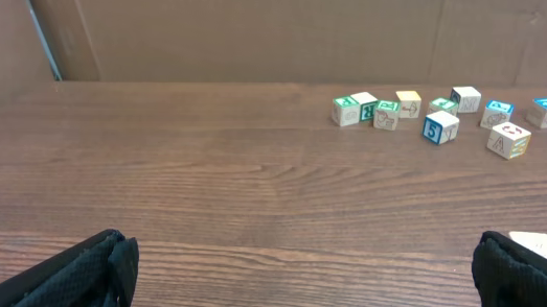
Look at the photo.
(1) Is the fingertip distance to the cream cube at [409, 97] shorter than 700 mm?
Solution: yep
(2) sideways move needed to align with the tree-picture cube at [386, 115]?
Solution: right: 124 mm
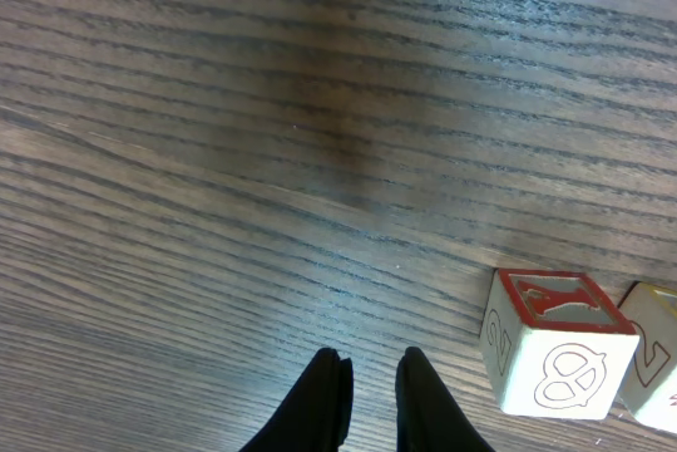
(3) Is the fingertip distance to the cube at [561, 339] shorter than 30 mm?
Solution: nope
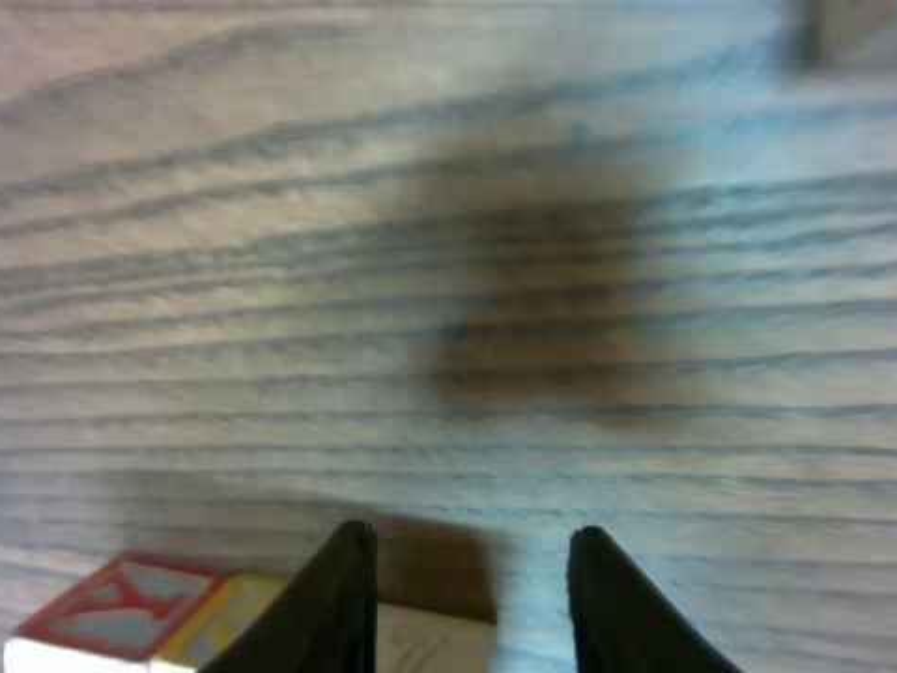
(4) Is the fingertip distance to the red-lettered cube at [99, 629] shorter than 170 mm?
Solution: yep
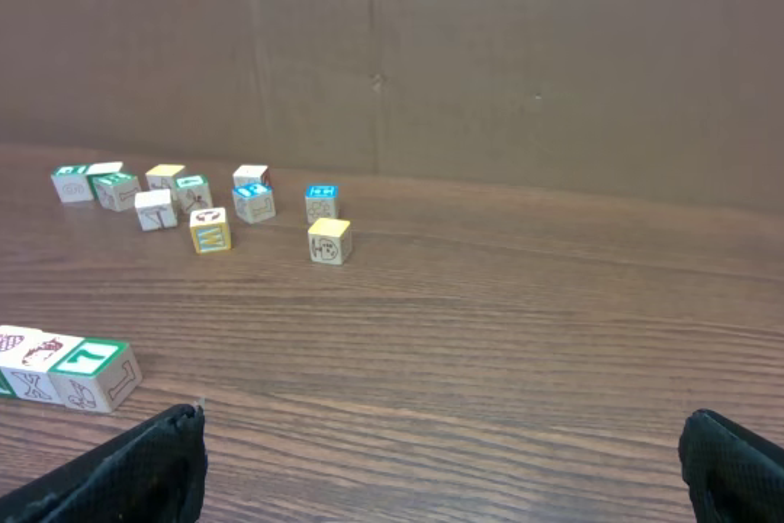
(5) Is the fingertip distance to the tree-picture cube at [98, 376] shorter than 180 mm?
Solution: nope
